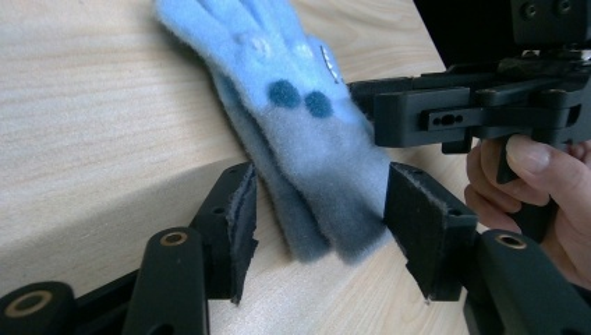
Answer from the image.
distance from camera to the spot at (271,321) = 0.103 m
distance camera to the spot at (232,28) = 0.113 m
the spot at (193,106) depth from viewpoint = 0.111 m
line length the spot at (292,80) to the spot at (233,30) = 0.028 m
the spot at (361,31) distance to camera = 0.239 m
